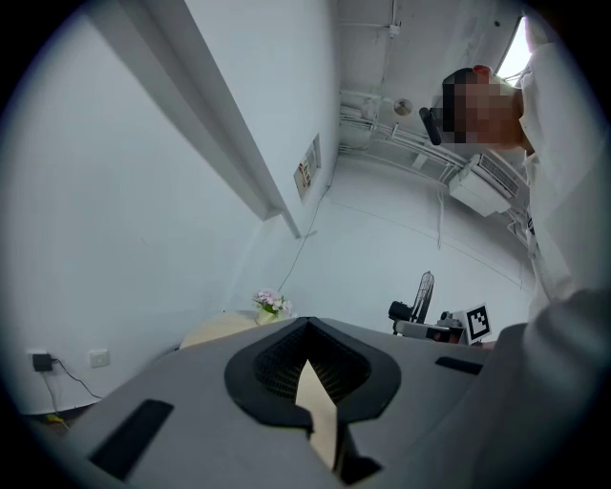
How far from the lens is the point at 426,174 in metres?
1.717

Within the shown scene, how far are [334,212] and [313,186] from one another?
491 millimetres

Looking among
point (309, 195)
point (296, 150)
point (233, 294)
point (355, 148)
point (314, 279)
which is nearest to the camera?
point (296, 150)

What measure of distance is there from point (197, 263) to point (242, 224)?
0.369m

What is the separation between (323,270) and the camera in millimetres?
1649

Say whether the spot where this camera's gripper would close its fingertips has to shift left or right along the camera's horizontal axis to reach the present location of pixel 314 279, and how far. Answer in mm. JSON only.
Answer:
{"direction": "right", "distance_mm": 80}

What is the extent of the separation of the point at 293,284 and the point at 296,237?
1.827 feet

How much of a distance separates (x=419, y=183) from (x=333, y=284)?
199.3cm

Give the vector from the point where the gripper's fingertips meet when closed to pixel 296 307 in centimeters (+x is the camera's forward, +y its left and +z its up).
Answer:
(146.7, 12.9, -65.8)

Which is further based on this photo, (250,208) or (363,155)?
(363,155)

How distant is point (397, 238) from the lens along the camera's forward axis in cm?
163.4

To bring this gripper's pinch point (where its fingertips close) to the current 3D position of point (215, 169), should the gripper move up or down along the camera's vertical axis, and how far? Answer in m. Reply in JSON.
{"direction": "up", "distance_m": 0.405}

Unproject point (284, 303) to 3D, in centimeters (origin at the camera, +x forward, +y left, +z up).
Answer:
(66.5, 11.1, -28.1)

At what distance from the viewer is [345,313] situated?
4.900 feet

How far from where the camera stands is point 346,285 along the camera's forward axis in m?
1.575

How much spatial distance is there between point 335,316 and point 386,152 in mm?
2445

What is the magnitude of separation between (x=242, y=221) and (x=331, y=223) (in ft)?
3.860

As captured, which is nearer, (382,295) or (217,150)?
(217,150)

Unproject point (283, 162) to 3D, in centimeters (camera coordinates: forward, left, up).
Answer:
(78.8, 14.4, 49.8)

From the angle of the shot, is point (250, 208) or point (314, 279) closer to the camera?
point (250, 208)

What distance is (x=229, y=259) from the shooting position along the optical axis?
2.876 feet

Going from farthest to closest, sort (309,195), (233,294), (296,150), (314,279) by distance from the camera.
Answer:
(314,279) → (309,195) → (233,294) → (296,150)

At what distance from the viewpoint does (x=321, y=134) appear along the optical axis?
1145 mm

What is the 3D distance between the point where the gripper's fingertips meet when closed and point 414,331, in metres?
0.237

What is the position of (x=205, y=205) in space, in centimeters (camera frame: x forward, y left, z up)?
(58.2, 47.6, 18.7)

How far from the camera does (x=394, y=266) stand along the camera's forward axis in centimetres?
155.2

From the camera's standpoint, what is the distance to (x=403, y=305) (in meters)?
0.990
